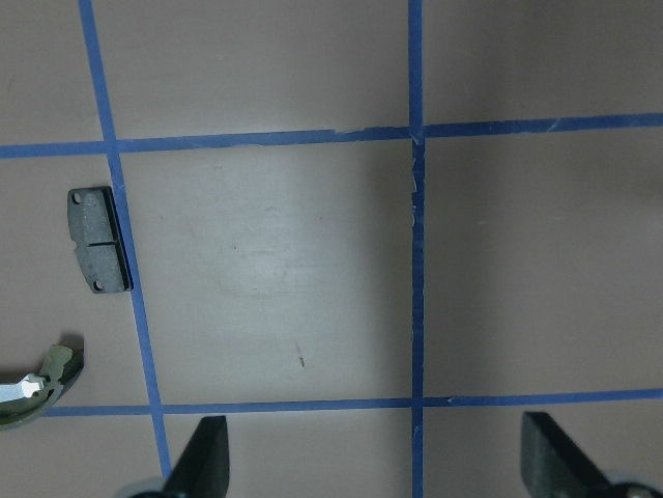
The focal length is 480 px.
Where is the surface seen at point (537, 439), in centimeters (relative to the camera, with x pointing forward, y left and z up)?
(13.4, -5.7, -5.2)

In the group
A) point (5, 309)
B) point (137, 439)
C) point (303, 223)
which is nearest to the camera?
point (303, 223)

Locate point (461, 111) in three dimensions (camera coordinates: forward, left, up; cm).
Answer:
(36.5, -9.7, 10.6)

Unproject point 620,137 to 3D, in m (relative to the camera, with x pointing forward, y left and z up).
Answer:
(0.368, -0.219, 0.087)

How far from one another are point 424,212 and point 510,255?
0.081 metres

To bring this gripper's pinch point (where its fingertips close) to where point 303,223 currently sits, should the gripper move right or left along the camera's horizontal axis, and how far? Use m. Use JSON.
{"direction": "left", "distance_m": 0.038}

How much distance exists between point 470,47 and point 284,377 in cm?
31.2

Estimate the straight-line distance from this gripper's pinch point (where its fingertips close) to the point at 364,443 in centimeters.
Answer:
31.7

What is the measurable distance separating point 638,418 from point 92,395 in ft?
1.648

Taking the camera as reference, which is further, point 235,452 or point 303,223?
point 235,452

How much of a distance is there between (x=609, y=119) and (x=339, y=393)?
316 mm

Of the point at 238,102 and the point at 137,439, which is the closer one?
the point at 238,102

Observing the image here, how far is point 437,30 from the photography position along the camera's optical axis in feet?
1.147

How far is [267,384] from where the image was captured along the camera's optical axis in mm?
437

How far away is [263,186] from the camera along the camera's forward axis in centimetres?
38.5

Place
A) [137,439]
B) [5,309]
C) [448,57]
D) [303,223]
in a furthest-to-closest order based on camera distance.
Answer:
[137,439]
[5,309]
[303,223]
[448,57]

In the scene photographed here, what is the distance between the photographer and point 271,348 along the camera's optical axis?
426 millimetres

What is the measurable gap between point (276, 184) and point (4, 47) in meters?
0.227

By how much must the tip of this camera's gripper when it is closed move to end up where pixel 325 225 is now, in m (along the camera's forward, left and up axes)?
(0.233, 0.019, 0.078)

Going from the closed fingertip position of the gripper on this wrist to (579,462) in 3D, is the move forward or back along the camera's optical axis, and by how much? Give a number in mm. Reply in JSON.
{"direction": "back", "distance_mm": 46}

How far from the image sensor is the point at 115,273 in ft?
1.303

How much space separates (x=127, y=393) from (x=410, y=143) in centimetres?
33.6

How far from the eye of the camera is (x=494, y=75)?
358 mm

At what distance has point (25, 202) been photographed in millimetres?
393

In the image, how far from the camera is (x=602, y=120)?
365 millimetres

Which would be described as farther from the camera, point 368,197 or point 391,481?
point 391,481

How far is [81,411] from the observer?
1.474 feet
